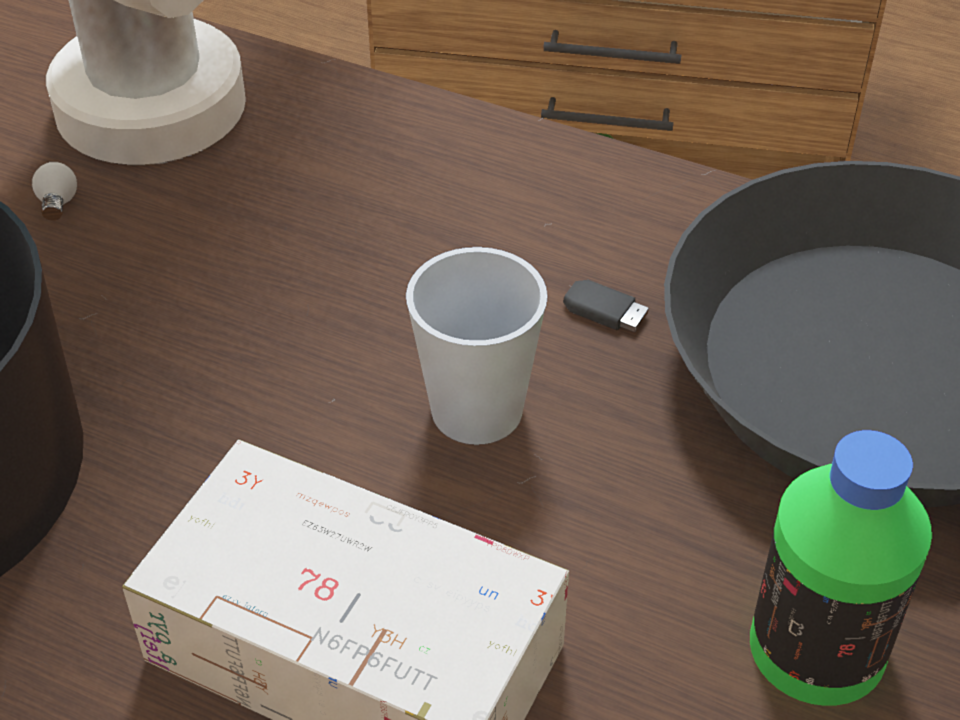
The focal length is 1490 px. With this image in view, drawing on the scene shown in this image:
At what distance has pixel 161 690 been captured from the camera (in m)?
0.667

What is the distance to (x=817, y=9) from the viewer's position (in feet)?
5.476

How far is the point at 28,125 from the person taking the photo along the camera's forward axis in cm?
95.0

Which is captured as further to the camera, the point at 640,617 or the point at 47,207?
the point at 47,207

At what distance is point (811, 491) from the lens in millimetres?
607

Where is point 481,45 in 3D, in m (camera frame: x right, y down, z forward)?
(0.002, -0.375, 1.777)

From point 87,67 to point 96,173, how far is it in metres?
0.065

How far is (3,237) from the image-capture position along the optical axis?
737 millimetres

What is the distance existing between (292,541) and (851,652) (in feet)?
0.801

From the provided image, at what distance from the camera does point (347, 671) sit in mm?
605

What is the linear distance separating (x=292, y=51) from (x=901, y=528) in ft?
1.890

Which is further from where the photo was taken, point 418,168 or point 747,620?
point 418,168

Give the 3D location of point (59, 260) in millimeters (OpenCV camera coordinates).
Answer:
(-244, -58, 862)

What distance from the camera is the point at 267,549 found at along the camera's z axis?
647 mm

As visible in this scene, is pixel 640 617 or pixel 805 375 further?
pixel 805 375

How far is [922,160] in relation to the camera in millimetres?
1969

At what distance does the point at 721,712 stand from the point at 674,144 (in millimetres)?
1393
